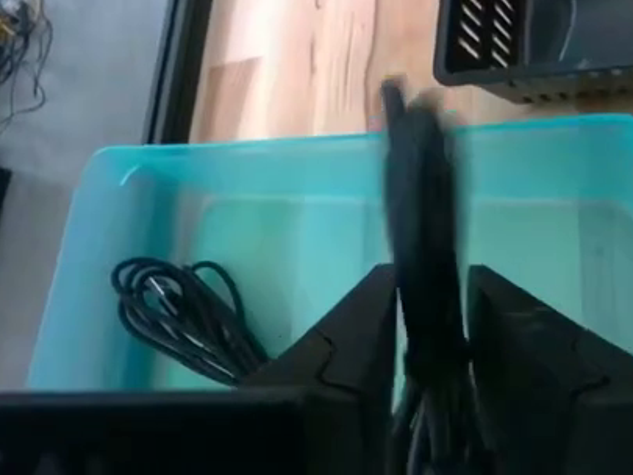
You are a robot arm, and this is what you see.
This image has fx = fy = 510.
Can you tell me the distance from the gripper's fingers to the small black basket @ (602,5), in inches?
Around 6.0 inches to the small black basket.
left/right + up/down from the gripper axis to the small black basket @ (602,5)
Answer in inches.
Go 3.0 inches right and 2.3 inches up.
